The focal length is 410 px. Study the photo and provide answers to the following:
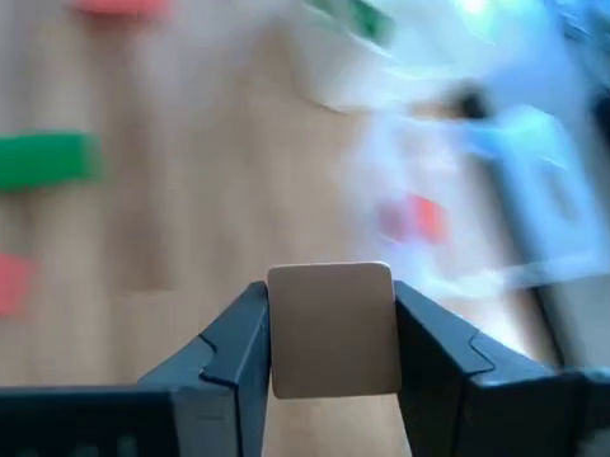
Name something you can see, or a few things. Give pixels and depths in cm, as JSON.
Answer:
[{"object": "tan block", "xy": [334, 330], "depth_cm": 9.1}]

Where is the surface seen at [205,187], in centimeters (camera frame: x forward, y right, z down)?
(29.2, -7.2, -3.0)

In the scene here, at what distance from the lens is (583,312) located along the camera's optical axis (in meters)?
0.45

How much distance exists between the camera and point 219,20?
13.84 inches

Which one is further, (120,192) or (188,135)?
(188,135)

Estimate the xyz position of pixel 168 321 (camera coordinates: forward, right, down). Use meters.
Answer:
(0.250, -0.085, 0.058)

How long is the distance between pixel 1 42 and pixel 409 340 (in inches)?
12.53

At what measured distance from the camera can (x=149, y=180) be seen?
0.28 meters

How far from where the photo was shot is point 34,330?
21.6cm

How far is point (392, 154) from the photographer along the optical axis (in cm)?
39.1

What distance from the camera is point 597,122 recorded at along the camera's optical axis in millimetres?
609

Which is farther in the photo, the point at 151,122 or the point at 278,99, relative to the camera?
the point at 278,99

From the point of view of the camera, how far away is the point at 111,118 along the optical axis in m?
0.28

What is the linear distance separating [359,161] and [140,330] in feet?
0.75

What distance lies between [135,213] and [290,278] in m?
0.20

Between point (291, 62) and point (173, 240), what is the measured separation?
199mm

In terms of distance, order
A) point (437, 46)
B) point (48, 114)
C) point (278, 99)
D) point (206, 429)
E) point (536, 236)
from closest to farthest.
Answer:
point (206, 429), point (48, 114), point (278, 99), point (536, 236), point (437, 46)

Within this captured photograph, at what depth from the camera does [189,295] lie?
0.26 meters
